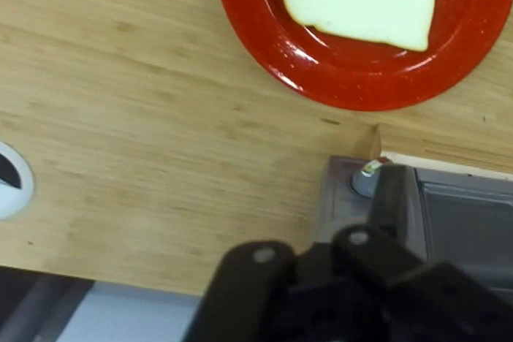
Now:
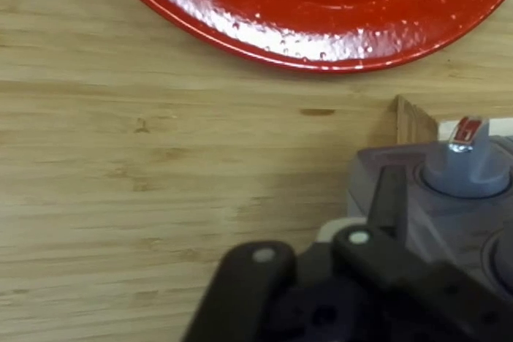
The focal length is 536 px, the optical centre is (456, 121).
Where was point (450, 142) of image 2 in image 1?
[369, 166]
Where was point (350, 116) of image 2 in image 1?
[348, 128]
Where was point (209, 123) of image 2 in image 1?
[271, 114]
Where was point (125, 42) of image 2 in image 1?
[239, 65]
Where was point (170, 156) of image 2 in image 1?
[248, 125]
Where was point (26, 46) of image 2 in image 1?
[195, 59]
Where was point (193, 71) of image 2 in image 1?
[269, 86]
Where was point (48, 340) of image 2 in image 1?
[169, 198]
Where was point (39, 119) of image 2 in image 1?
[192, 93]
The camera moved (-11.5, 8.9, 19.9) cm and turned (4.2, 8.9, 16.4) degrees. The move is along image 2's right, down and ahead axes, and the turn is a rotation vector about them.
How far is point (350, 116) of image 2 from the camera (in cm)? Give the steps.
Same point in image 1: (348, 128)
Lens distortion: small
Corrected for the turn = (348, 128) rotated by (-4.2, -8.9, -16.4) degrees = (271, 212)
Shift in y = 212 − 116 = 96 px
Pixels from centre = 212 − 121 = 91 px
Depth = (focal length × move down − pixels from centre × move ahead) / shift = (536 × 8.9 − 91 × 19.9) / 96 = (4770.4 − 1810.9) / 96 = 2959.5 / 96 = 30.8 cm
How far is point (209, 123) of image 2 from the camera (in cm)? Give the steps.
Same point in image 1: (271, 114)
Lens distortion: small
Corrected for the turn = (271, 114) rotated by (-4.2, -8.9, -16.4) degrees = (183, 223)
Shift in y = 223 − 123 = 100 px
Pixels from centre = 223 − 121 = 102 px
Depth = (focal length × move down − pixels from centre × move ahead) / shift = (536 × 8.9 − 102 × 19.9) / 100 = (4770.4 − 2029.8) / 100 = 2740.6 / 100 = 27.4 cm
